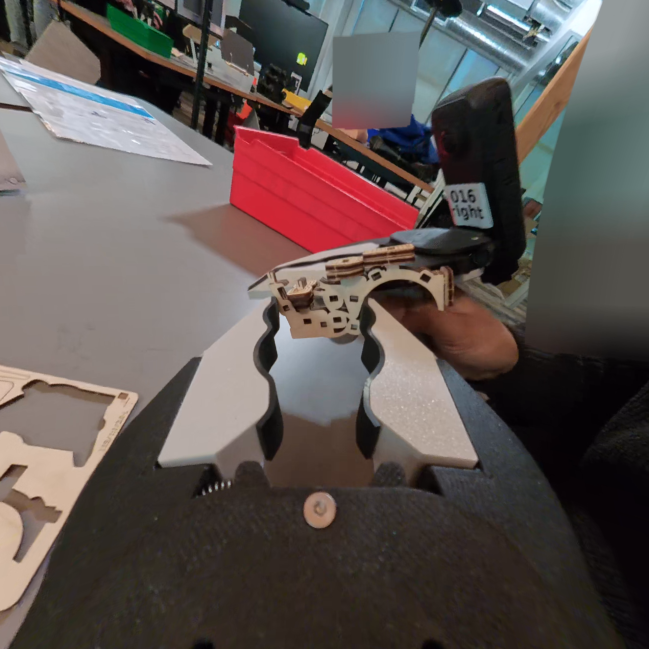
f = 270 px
Estimate how far from the lens the grey table at <105, 263> is. Measure in centimetres. Number only.
Answer:
23.2
What's the camera's distance to the red bin at <316, 196>, in centimetres? Number only.
Answer:
37.1
Find which of the spot at pixel <30, 157> and the wooden model at <326, 305> lies farther from the camera.
Answer:
spot at pixel <30, 157>
If I'm looking through this camera, how far away is the cut-out wooden sheet at <52, 456>, in centimetres? Number only.
Answer:
12.8
Please tell me the depth of the spot at pixel <38, 318> as seen from the camera. Measure in centimetres. Number only.
Answer:
17.4
Is the spot at pixel <500, 270> at less than 9.7 cm from the camera? (Y/N)
Answer:
N.
If you measured straight from the wooden model at <326, 305> to the cut-out wooden sheet at <52, 456> with a ruler, what would you get, in centimetres? Number only.
Answer:
14.8
Report the depth value at the spot at pixel <221, 50>. Measure in centimetres. Number only.
Answer:
273.4
